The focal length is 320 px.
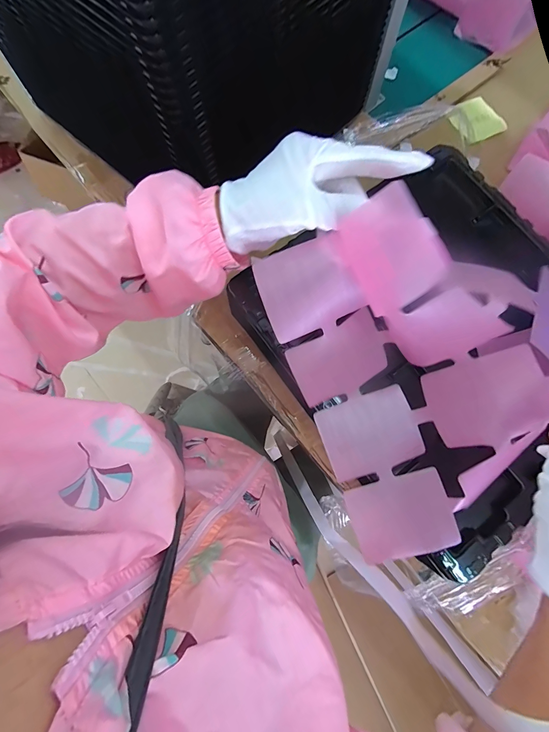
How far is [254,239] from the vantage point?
0.254 m

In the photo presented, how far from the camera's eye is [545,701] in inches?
7.24

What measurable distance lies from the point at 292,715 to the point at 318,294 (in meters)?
0.268

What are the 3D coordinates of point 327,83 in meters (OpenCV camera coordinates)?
(0.065, -0.346, 0.391)

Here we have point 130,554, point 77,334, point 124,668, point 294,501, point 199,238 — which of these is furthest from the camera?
point 294,501

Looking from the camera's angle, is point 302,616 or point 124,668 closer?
point 124,668

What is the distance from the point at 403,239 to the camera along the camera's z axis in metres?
0.221

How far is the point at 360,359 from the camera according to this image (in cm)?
30.9

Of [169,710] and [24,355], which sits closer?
[169,710]

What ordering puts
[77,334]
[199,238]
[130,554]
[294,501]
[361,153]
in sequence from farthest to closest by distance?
[294,501] > [77,334] > [199,238] > [361,153] > [130,554]

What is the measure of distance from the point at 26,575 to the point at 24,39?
680mm

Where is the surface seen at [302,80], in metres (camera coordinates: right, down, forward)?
(0.031, -0.324, 0.362)

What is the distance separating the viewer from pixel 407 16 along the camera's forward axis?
22.16 inches

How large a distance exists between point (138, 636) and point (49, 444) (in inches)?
4.77

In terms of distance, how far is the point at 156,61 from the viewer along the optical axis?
0.731 feet

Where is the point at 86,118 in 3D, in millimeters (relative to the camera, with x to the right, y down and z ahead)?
(-357, -470, 607)

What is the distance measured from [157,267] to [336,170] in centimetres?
15.1

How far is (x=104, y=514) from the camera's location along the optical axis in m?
0.198

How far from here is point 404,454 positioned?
30.6 centimetres

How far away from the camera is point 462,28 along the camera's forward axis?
0.555 meters

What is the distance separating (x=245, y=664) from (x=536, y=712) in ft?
0.562

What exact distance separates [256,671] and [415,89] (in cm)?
78.1

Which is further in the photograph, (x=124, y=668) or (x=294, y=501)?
(x=294, y=501)
